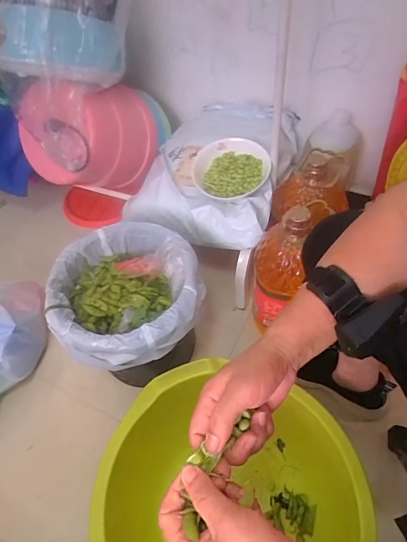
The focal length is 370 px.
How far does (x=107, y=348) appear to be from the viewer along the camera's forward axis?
1.968 feet

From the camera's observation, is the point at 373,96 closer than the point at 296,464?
No

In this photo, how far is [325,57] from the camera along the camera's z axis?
34.73 inches

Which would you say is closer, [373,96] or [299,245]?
[299,245]

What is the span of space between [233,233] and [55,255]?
0.778 m

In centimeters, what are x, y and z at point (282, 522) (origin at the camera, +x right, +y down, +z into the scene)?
(14.1, 45.3, 66.2)

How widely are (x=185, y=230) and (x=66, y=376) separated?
44.8 cm

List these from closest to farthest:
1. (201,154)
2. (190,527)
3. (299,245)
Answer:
(190,527), (299,245), (201,154)

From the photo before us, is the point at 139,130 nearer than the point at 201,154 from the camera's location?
No

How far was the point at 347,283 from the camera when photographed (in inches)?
13.91

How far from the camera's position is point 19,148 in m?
1.005

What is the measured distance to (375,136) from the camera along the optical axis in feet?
3.409

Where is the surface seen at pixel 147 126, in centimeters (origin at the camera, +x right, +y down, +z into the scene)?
(-16.1, -41.3, 105.4)

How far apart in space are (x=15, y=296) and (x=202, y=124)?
694 mm

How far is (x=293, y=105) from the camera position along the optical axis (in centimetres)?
100.9

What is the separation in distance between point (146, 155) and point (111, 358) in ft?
2.206

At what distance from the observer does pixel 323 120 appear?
3.347 feet

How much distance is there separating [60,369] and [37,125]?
582 mm

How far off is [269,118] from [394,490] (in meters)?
0.922

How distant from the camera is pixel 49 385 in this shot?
87.3cm

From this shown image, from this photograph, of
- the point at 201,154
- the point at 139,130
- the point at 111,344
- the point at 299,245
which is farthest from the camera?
the point at 139,130

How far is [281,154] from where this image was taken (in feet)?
3.136

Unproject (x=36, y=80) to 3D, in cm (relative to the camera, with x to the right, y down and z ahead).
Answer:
(-35.8, -40.8, 78.9)
